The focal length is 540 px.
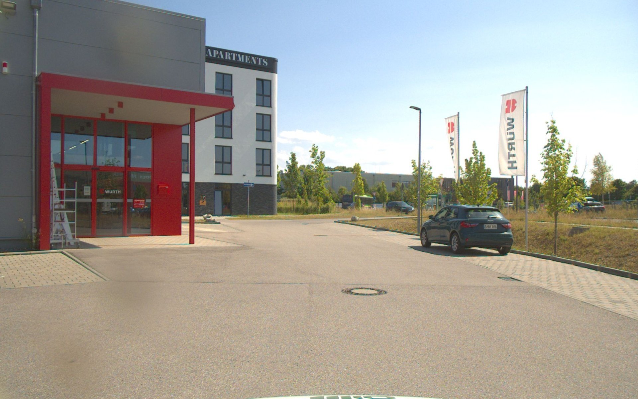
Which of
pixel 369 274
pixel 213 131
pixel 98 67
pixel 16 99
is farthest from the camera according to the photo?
pixel 213 131

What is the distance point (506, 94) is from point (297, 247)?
51.2ft

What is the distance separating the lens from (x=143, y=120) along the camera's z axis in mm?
19019

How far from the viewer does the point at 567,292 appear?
9.18 m

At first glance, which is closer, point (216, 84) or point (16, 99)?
point (16, 99)

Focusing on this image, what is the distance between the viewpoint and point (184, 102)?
1574cm

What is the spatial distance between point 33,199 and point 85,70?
363cm

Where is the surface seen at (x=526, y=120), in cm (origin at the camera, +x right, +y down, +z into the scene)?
(955, -341, 2531)

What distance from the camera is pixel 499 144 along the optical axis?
26.4 metres

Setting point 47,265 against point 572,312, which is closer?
point 572,312

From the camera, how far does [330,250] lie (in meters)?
15.5

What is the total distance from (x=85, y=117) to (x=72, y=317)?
13.3 meters

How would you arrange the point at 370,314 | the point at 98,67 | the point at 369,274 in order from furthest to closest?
the point at 98,67 > the point at 369,274 > the point at 370,314

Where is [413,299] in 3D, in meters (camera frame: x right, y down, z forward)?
(1.39, 1.53, 8.34)

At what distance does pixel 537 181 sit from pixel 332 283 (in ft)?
51.4

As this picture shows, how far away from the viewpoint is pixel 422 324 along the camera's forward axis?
6.59 metres

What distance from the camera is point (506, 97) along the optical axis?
87.5ft

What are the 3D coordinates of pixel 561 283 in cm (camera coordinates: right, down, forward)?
(448, 158, 1016)

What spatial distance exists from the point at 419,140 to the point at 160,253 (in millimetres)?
16267

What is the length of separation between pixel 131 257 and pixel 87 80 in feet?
16.0

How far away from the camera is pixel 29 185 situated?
1402 cm

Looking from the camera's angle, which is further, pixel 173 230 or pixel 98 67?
pixel 173 230

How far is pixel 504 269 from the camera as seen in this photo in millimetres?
12041
